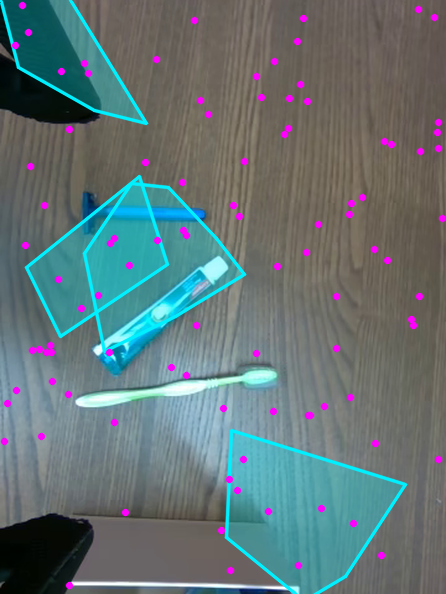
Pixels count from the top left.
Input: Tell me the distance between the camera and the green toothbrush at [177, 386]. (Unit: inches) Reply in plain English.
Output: Its depth is about 14.6 inches.
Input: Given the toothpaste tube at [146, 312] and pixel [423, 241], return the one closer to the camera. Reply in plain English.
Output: The toothpaste tube at [146, 312].
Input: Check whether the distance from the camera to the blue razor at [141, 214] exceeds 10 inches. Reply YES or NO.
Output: YES
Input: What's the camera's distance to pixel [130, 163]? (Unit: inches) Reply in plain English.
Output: Around 15.6 inches.
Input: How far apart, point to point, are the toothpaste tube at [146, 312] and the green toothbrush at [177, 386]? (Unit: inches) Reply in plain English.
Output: Roughly 2.9 inches in a straight line.
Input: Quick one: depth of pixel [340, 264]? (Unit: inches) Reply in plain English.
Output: 16.3 inches or so.
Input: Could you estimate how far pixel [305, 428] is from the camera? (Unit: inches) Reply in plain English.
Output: Its depth is about 15.4 inches.
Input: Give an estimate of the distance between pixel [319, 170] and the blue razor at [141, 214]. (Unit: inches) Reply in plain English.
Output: Around 7.4 inches.
